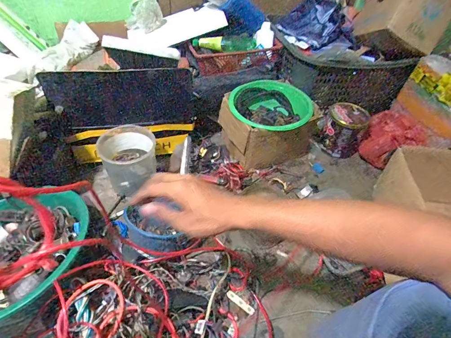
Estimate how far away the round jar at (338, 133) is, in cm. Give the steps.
Edge pixels: (352, 103), (330, 155)
Physical span ≈ 20.5 cm
Span in pixels = √((352 − 330)² + (155 − 103)²) = 56 px
Focal length ≈ 300 px
Distance from the camera = focal length × physical span / span in pixels = 300 × 20.5 / 56 = 109.8 cm
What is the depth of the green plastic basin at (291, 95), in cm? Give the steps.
Edge pixels: (228, 96), (313, 114)
Physical span ≈ 29.6 cm
Span in pixels = √((313 − 228)² + (114 − 96)²) = 87 px
Distance from the camera = focal length × physical span / span in pixels = 300 × 29.6 / 87 = 102.1 cm
